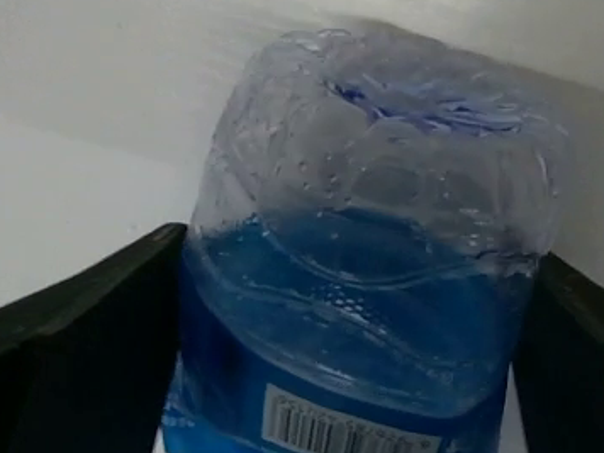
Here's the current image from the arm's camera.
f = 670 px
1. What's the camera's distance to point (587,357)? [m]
Its depth is about 0.087 meters.
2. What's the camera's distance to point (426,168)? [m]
Its depth is about 0.122 meters.
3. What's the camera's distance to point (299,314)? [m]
Its depth is about 0.125 meters.
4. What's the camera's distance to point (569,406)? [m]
Its depth is about 0.095 meters.
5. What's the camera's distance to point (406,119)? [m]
Its depth is about 0.122 meters.
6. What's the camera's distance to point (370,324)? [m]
Its depth is about 0.122 meters.
